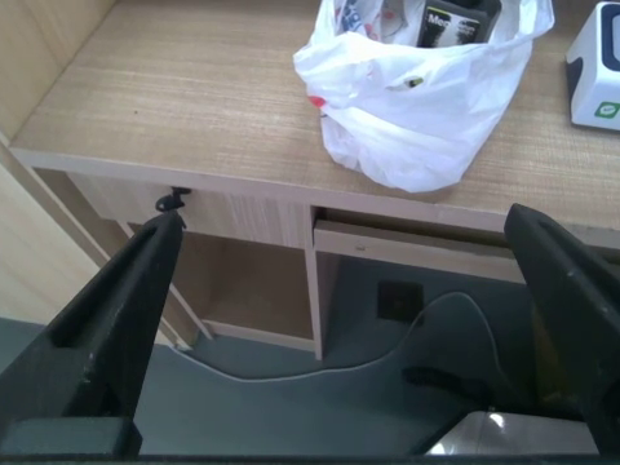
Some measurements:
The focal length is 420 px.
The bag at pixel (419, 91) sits 27.7 centimeters from the camera.
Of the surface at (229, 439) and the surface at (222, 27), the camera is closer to the surface at (222, 27).
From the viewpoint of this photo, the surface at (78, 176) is 45.4 centimeters away.
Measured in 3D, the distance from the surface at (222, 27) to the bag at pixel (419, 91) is 32.8 centimeters.
